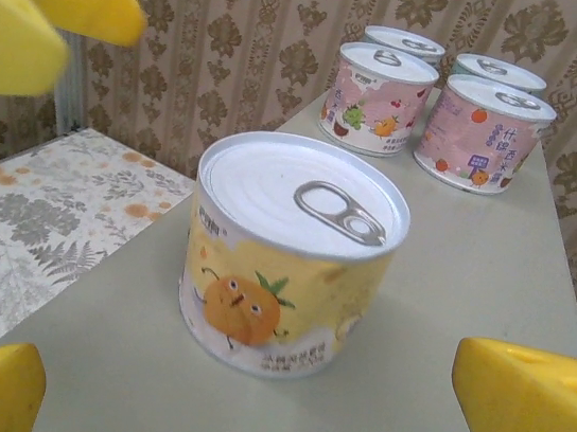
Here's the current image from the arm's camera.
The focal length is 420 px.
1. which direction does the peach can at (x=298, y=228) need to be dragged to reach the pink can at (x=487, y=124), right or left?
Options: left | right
right
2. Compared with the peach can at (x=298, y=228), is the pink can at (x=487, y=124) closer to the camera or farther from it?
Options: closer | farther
farther
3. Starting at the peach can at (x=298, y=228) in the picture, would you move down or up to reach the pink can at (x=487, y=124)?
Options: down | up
up
